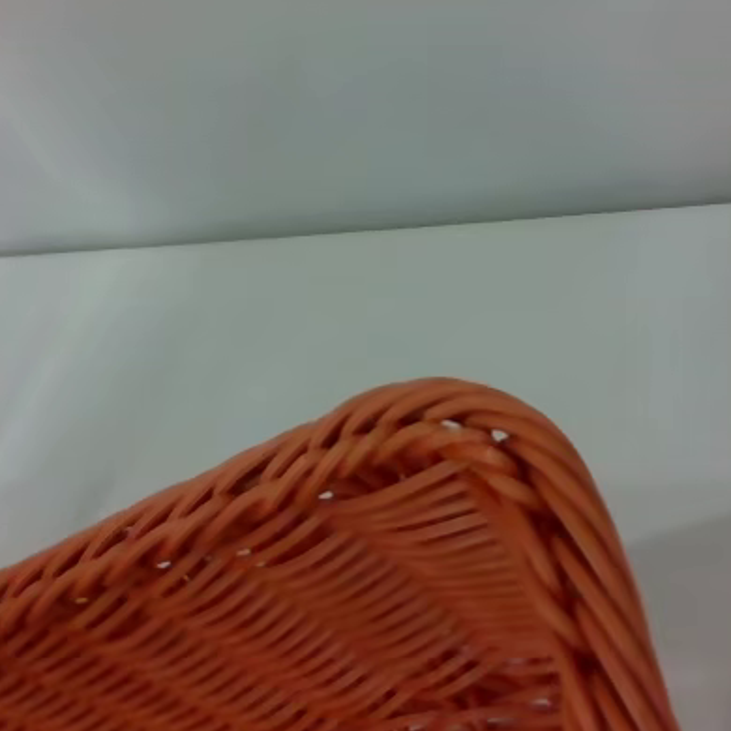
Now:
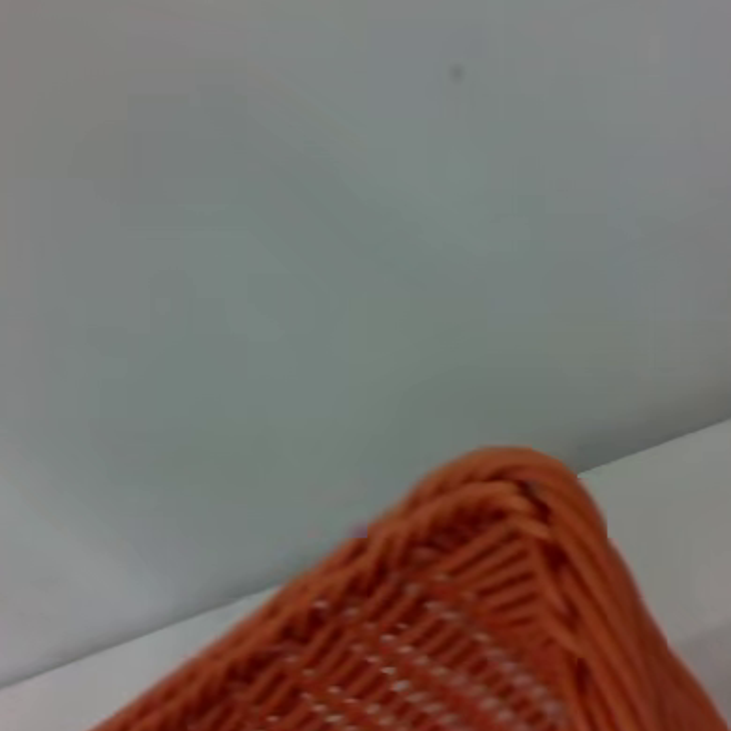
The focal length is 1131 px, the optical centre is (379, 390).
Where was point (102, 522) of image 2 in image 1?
[84, 136]
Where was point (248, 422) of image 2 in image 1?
[266, 75]
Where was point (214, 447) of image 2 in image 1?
[223, 91]
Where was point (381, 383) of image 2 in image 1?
[421, 69]
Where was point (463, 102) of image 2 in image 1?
out of view
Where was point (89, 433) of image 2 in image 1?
[88, 47]
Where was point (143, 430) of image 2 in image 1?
[149, 56]
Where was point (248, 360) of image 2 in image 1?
[284, 12]
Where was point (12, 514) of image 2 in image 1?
out of view
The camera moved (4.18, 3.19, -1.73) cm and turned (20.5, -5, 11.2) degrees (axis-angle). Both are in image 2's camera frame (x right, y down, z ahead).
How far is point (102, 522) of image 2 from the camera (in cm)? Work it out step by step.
Same point in image 1: (84, 136)
Lens distortion: small
With the camera's turn undone = (84, 136) rotated by (-20.5, 5, -11.2) degrees = (186, 596)
Disparity in x = 186 − 102 = 84 px
Pixels from centre = 186 − 379 = -193 px
Depth = (focal length × move right − pixels from centre × move ahead) / disparity = (1131 × 4.18 − (-193) × (-1.73)) / 84 = (4727.58 − 333.89) / 84 = 4393.69 / 84 = 52.3 cm
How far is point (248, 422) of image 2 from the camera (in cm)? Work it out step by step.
Same point in image 1: (266, 75)
Lens distortion: small
With the camera's turn undone = (266, 75) rotated by (-20.5, 5, -11.2) degrees = (350, 503)
Disparity in x = 350 − 248 = 102 px
Pixels from centre = 350 − 379 = -29 px
Depth = (focal length × move right − pixels from centre × move ahead) / disparity = (1131 × 4.18 − (-29) × (-1.73)) / 102 = (4727.58 − 50.17) / 102 = 4677.41 / 102 = 45.9 cm
